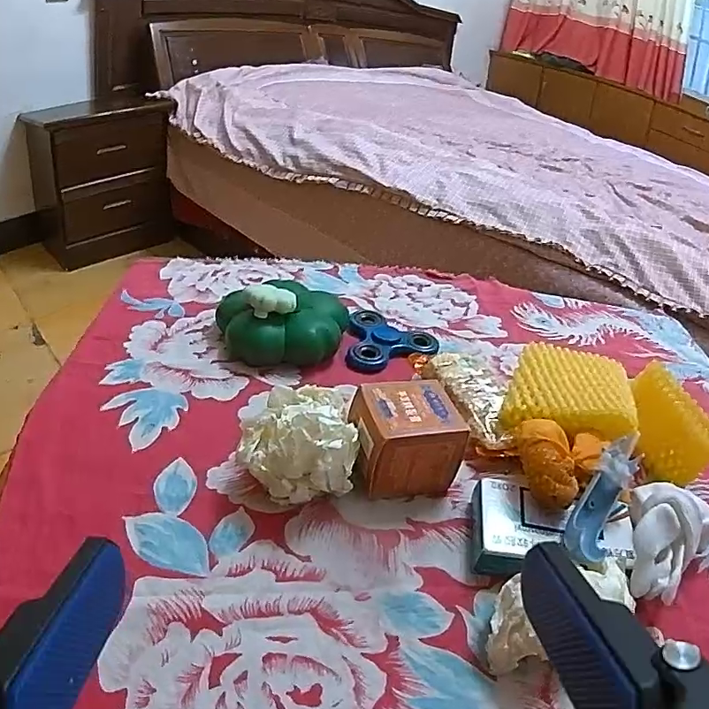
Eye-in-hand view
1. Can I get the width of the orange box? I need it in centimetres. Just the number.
5.4
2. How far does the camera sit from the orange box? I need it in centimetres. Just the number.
26.2
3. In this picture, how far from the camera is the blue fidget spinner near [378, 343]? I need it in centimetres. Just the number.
39.0
